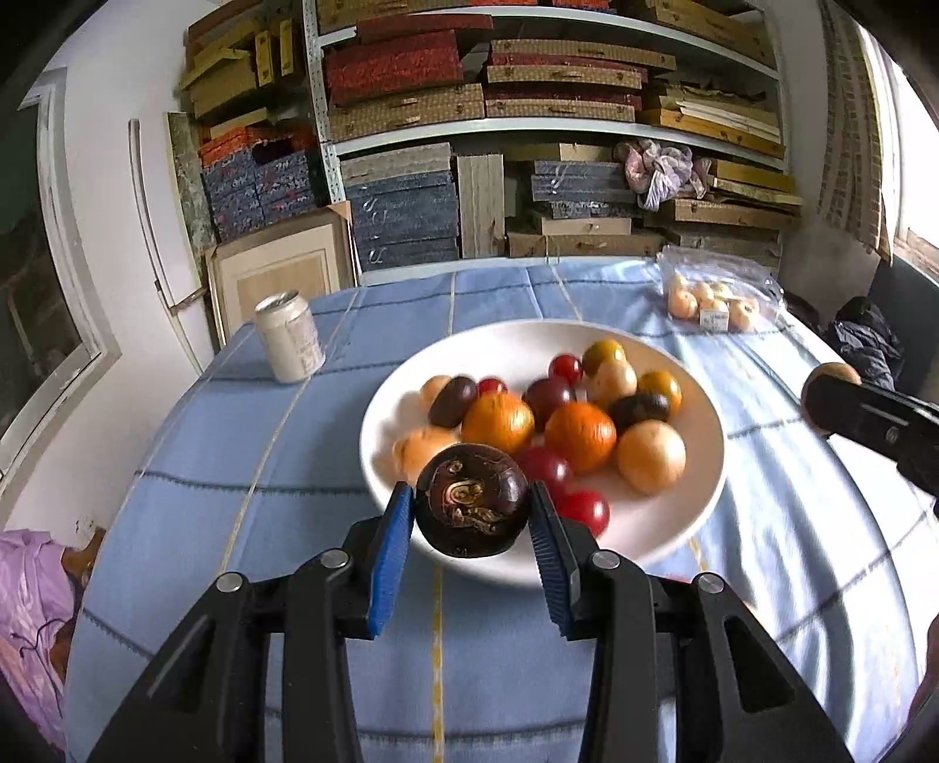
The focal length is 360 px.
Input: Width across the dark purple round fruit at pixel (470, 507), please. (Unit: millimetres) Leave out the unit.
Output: 37
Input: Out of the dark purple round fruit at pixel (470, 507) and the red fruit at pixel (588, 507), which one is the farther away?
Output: red fruit
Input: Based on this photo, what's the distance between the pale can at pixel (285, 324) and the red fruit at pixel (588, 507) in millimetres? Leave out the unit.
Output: 319
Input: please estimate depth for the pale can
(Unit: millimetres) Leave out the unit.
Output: 325
